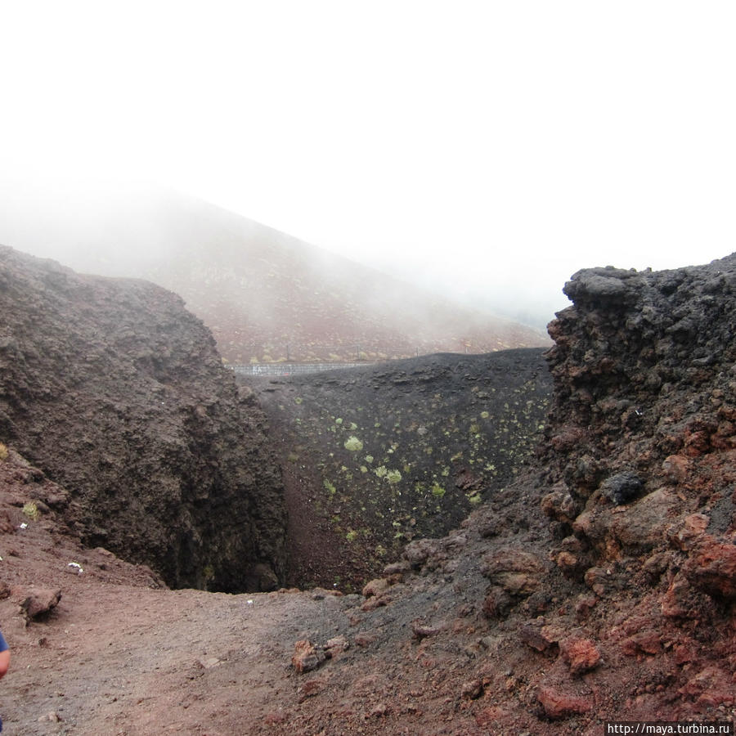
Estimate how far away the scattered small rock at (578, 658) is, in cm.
358.6
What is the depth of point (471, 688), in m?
4.04
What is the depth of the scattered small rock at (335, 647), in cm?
595.7
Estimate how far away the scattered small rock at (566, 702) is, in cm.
331.4
